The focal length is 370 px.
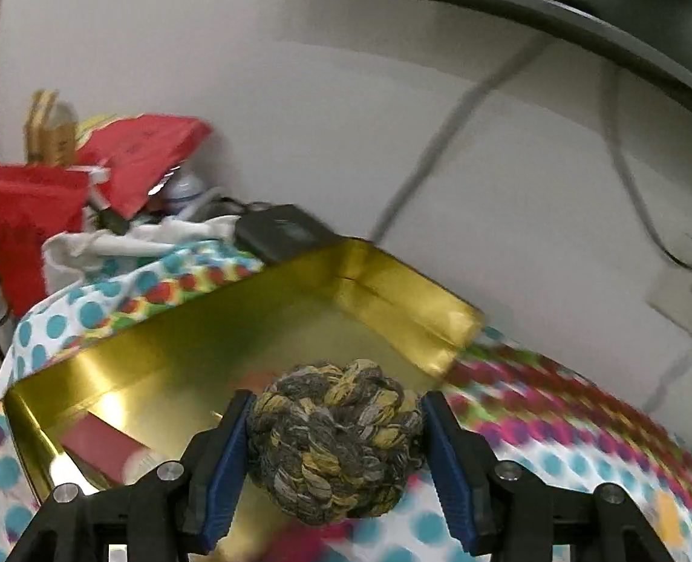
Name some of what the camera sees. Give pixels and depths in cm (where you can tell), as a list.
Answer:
- grey-and-yellow woven rope ball (334,444)
- gold tin box (389,287): 36.7 cm

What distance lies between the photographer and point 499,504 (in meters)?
0.064

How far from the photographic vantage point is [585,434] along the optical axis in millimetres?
284

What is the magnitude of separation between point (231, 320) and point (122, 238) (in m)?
0.158

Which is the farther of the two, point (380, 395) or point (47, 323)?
point (47, 323)

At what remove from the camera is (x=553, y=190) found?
316 millimetres

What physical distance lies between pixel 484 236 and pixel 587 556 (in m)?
0.353

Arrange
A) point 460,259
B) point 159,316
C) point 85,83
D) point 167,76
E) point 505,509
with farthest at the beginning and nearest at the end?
point 85,83 → point 167,76 → point 460,259 → point 159,316 → point 505,509

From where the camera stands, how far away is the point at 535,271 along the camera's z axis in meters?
0.356

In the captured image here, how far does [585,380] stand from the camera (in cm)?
35.3

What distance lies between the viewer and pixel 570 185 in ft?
1.000

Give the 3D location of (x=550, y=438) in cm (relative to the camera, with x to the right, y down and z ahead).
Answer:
(18.4, 13.8, 27.5)

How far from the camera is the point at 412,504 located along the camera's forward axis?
209 mm

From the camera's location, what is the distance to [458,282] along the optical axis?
406mm

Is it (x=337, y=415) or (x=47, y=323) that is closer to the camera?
(x=337, y=415)

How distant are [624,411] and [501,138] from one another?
0.332 m

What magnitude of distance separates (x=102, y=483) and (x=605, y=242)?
1.469 ft

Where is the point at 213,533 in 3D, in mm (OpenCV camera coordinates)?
(-27, 50, 58)
